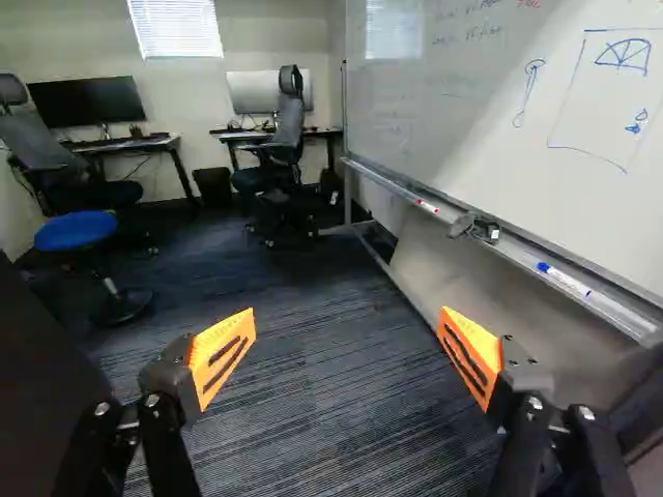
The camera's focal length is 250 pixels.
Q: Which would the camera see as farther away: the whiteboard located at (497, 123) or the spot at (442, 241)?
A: The spot at (442, 241).
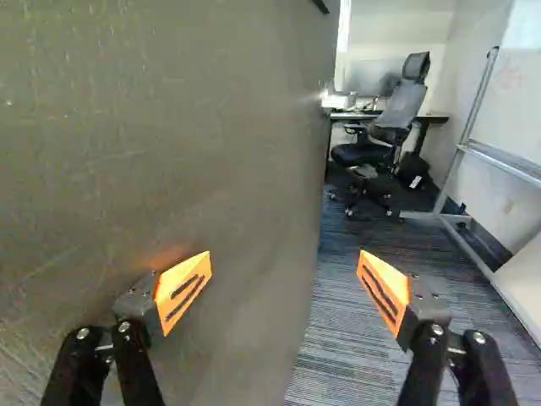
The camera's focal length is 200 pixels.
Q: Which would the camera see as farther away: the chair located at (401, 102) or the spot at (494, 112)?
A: The chair located at (401, 102).
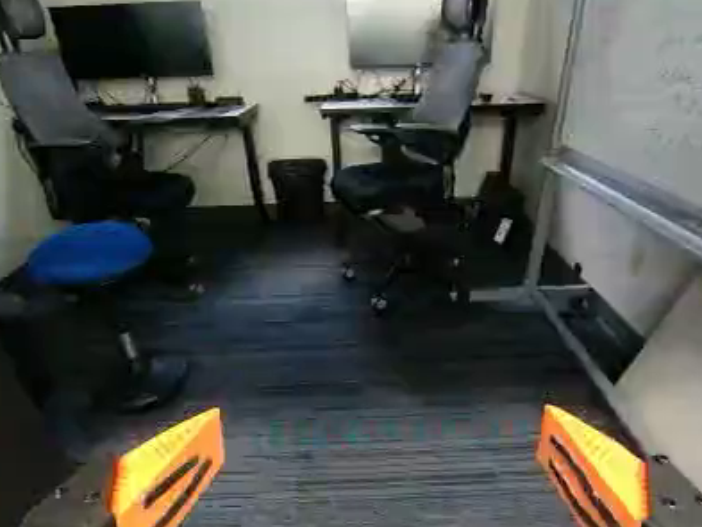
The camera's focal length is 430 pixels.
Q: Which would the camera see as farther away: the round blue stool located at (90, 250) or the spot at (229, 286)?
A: The spot at (229, 286).
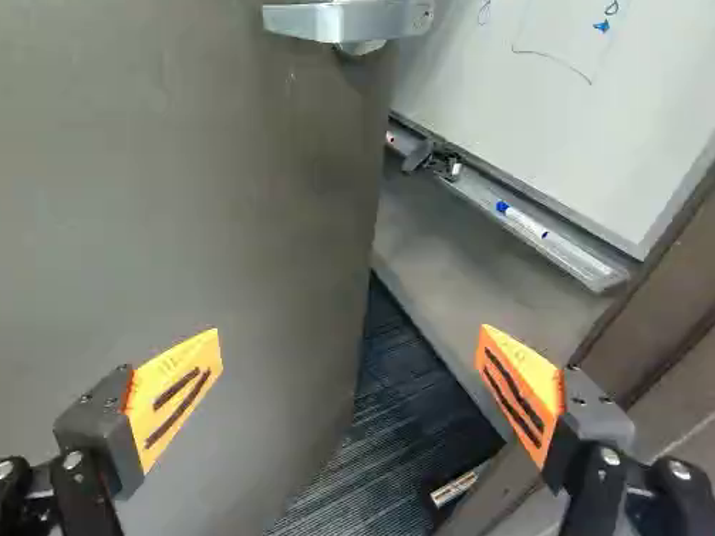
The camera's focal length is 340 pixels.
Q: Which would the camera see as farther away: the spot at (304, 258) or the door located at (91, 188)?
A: The spot at (304, 258).
